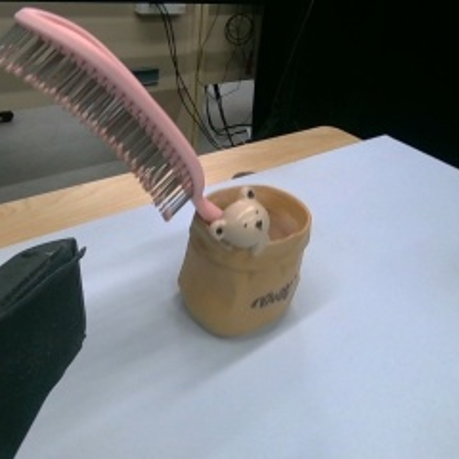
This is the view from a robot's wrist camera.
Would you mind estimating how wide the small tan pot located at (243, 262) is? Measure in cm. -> It's about 7.6 cm across.
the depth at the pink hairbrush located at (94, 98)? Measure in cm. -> Depth: 17.7 cm.
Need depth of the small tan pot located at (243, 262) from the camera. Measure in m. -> The small tan pot located at (243, 262) sits about 0.241 m away.
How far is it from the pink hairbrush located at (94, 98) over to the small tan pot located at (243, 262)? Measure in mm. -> Best guess: 119 mm.
